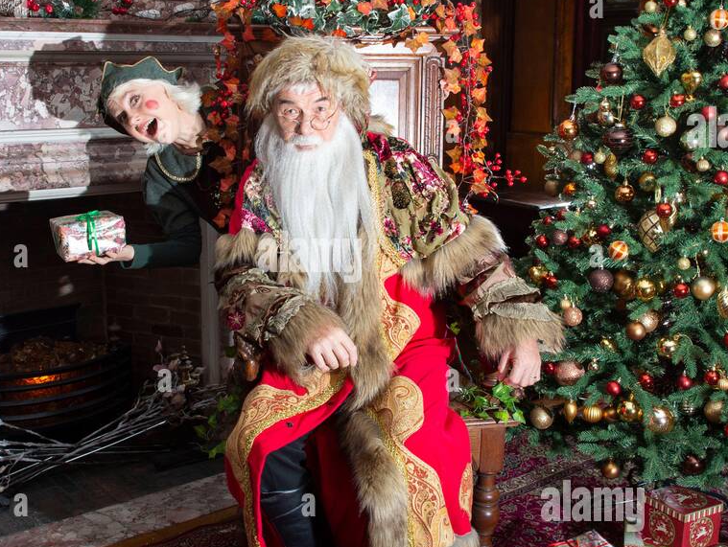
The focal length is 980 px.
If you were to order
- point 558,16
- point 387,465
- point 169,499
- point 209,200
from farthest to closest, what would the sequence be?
point 558,16, point 169,499, point 209,200, point 387,465

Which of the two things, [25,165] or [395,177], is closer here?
[395,177]

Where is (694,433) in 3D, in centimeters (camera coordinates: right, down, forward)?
(111, 54, 335)

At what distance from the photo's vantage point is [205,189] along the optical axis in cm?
318

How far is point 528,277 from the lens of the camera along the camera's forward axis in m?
3.54

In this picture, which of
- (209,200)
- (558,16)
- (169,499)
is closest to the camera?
(209,200)

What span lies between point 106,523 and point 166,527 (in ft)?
0.75

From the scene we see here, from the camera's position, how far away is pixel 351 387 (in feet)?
8.61

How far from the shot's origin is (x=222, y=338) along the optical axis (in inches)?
171

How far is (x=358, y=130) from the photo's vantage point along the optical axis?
2747 millimetres

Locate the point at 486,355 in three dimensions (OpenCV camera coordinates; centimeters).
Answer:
(34, 23, 272)

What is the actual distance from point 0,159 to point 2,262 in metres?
0.88

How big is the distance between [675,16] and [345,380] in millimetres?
1679

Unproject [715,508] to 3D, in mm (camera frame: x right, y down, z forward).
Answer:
(1113, 748, 3152)

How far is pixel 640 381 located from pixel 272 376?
56.1 inches

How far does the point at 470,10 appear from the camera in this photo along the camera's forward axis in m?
3.89

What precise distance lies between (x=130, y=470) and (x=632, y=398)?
6.73 ft

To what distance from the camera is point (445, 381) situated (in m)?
2.73

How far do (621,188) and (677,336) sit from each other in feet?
1.73

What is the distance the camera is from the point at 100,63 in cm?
373

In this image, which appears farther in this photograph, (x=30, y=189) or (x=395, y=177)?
(x=30, y=189)

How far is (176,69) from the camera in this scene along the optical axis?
3.30 meters

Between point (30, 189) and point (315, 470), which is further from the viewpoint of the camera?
point (30, 189)
